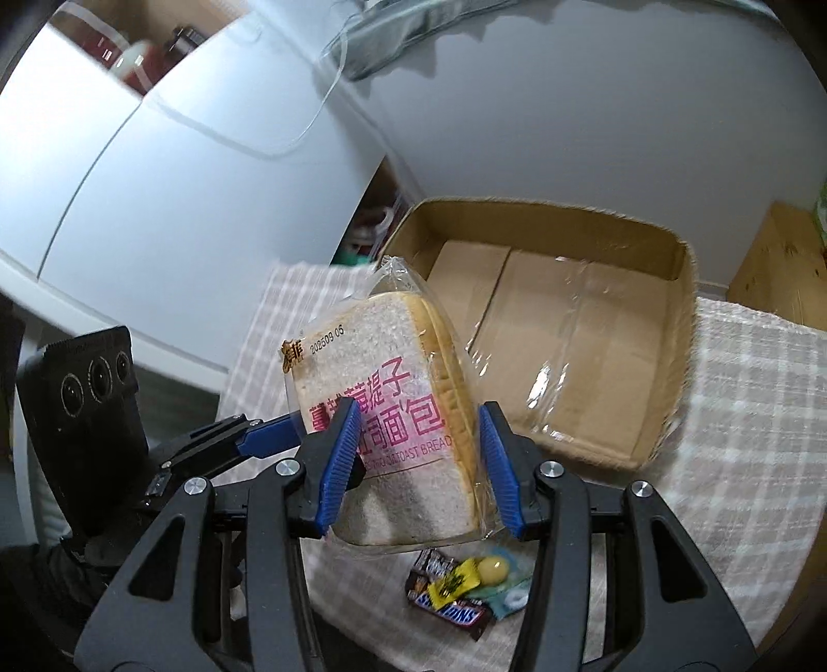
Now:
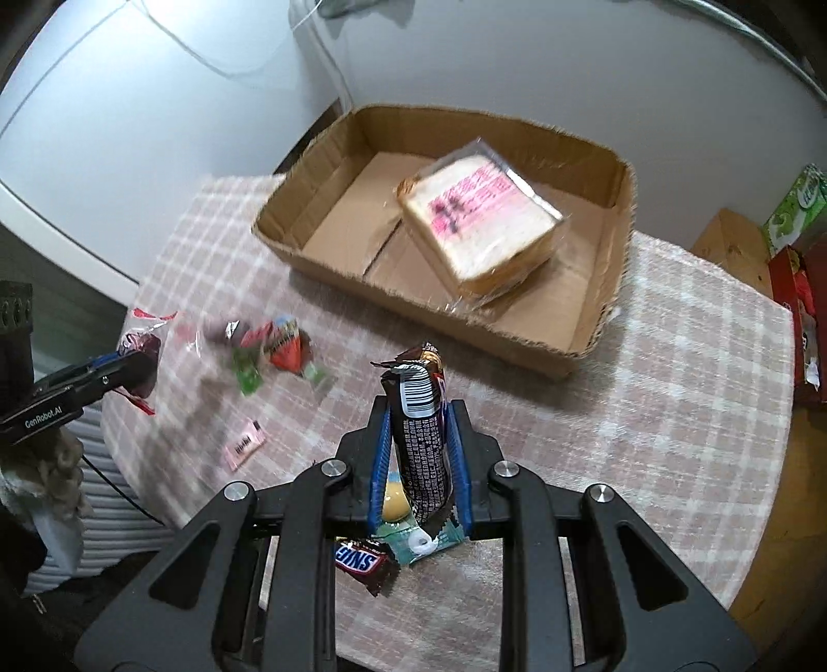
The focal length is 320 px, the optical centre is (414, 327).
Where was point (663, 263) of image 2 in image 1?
[724, 328]
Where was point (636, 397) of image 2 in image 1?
[696, 467]
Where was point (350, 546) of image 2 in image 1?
[456, 604]
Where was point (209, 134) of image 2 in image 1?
[268, 219]
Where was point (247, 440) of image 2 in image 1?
hidden
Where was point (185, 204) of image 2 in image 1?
[260, 292]
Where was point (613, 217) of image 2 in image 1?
[677, 294]
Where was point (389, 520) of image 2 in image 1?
[489, 584]
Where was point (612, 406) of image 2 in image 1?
[674, 478]
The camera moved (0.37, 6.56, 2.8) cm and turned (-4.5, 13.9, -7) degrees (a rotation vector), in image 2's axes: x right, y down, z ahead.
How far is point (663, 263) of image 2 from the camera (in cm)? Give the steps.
Same point in image 1: (724, 328)
Lens distortion: too large to triangulate
Depth by eye ≈ 19.9 cm
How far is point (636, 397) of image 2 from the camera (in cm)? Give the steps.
Same point in image 1: (696, 467)
Lens distortion: too large to triangulate
Depth by eye ≈ 17.6 cm
